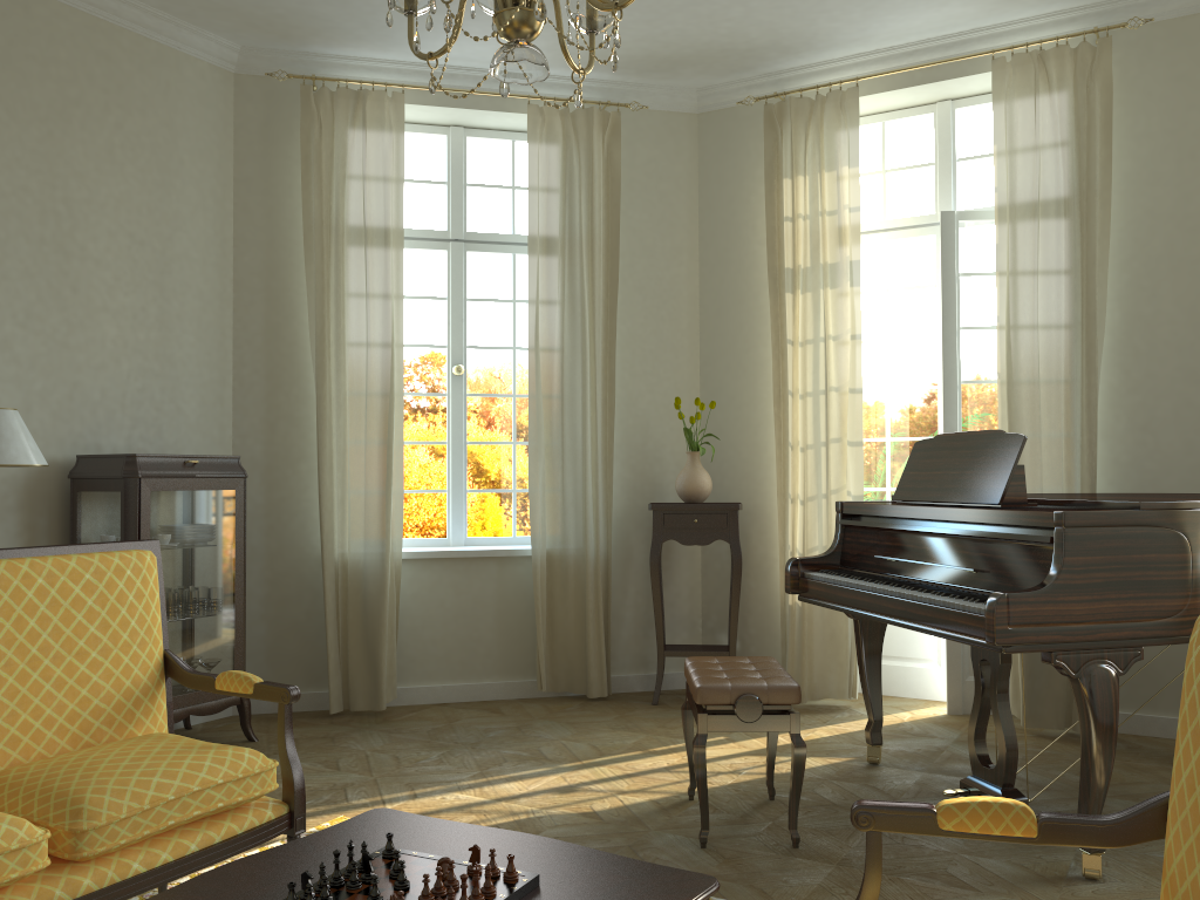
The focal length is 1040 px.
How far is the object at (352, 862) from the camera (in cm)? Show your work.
Edges: (349, 839), (344, 881)
Real span ≈ 8.0 cm
Span in pixels = √((349 − 344)² + (881 − 839)²) = 42 px
Depth = focal length × real span ÷ span in pixels = 1040 × 8.0 ÷ 42 = 198.1 cm
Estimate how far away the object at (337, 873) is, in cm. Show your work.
Edges: (337, 850), (337, 889)
Real span ≈ 7.4 cm
Span in pixels = 889 − 850 = 39 px
Depth = focal length × real span ÷ span in pixels = 1040 × 7.4 ÷ 39 = 197.3 cm
